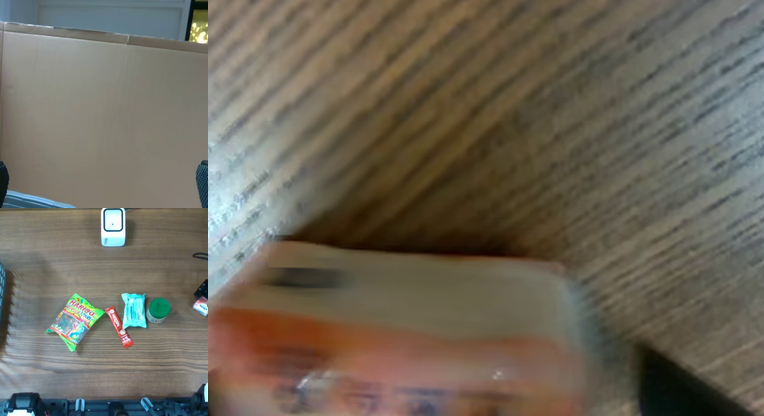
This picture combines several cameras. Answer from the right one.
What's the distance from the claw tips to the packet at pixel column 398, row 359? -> Around 0.032 m
